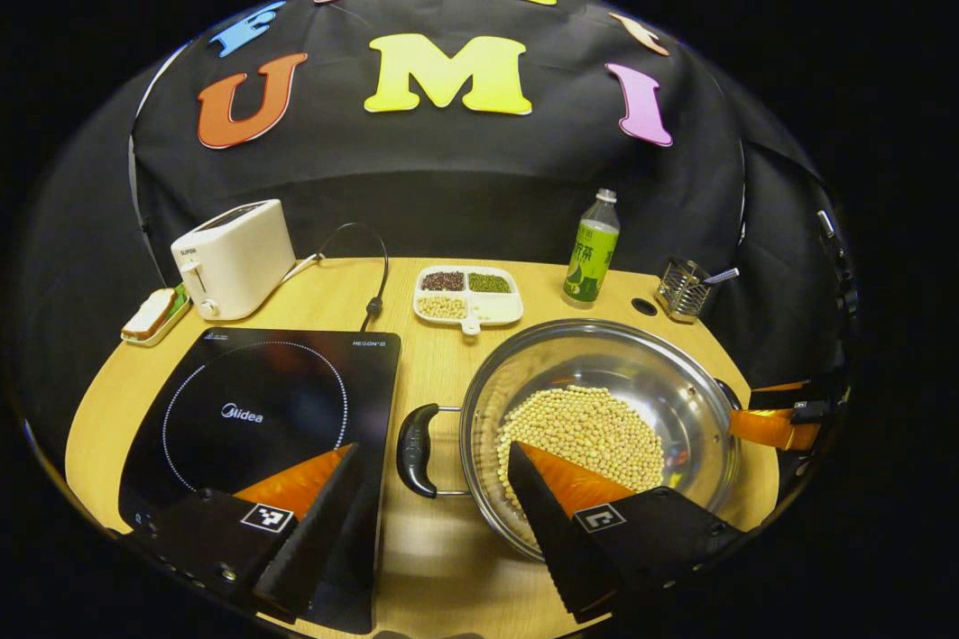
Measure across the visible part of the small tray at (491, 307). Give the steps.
Physical span ≈ 15.5 cm
Edge pixels: (412, 298), (521, 302)
Span in pixels = √((521 - 412)² + (302 - 298)²) = 109 px
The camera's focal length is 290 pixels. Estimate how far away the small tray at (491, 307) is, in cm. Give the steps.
Distance = focal length · physical span / span in pixels = 290 · 15.5 / 109 = 41.2 cm
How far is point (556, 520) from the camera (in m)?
0.077
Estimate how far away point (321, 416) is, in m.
0.203
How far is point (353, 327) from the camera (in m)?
0.364
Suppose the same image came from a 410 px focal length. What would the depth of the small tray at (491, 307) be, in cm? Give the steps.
Distance = focal length · physical span / span in pixels = 410 · 15.5 / 109 = 58.3 cm
